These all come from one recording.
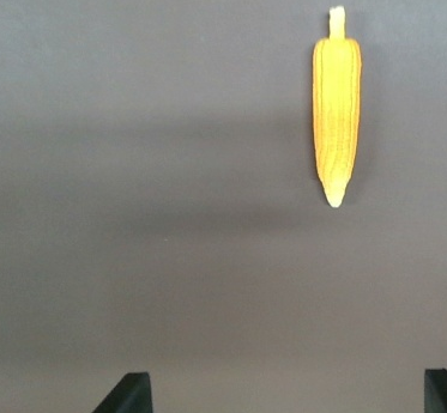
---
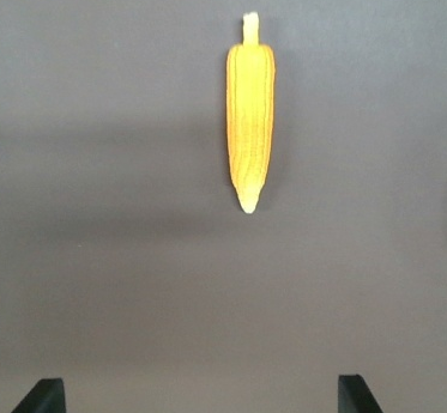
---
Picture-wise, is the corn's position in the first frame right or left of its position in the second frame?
right

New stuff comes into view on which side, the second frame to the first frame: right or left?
left

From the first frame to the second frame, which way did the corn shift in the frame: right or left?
left

